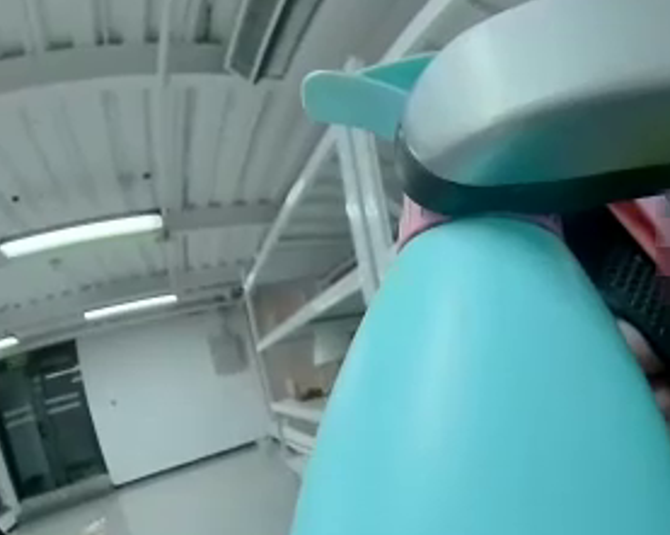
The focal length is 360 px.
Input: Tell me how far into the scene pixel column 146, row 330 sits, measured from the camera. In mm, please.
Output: Around 5827 millimetres.
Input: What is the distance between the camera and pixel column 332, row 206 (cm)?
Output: 167.8 centimetres, roughly.
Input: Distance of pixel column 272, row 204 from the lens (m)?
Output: Estimated at 4.094 metres.
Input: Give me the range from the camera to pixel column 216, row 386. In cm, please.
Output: Looks like 607.0 centimetres.
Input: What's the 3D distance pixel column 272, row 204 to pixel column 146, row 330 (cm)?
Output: Just about 321.1 centimetres.
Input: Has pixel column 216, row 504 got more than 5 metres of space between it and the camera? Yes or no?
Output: no
